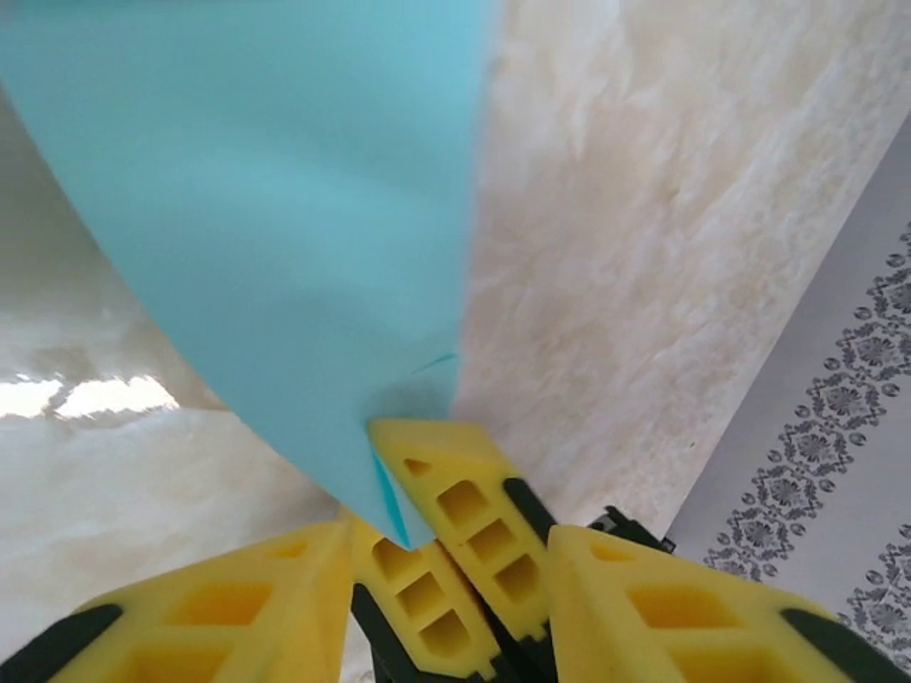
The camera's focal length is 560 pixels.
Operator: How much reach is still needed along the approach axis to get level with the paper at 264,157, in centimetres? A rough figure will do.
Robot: 5
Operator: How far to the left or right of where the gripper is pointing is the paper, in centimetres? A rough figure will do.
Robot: 4 to the left
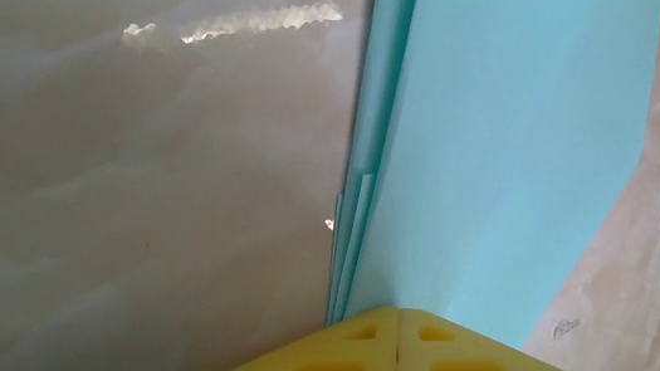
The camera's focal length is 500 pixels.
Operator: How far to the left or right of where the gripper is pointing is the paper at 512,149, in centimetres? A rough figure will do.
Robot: 2 to the right
